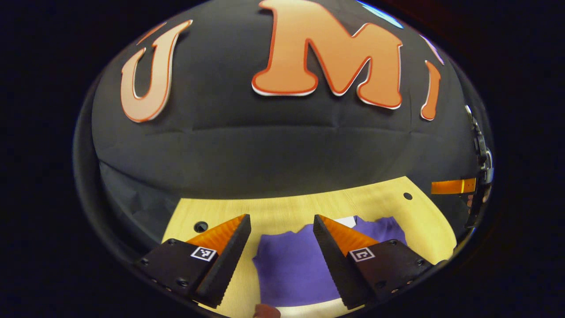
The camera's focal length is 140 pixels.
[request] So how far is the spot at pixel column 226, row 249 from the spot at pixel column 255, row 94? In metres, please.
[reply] About 0.299 metres
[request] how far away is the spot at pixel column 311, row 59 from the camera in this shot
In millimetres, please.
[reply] About 205 millimetres
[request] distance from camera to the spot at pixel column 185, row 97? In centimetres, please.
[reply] About 23.5 centimetres
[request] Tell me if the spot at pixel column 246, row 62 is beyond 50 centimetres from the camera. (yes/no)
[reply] No
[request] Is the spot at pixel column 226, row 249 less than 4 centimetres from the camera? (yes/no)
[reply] No
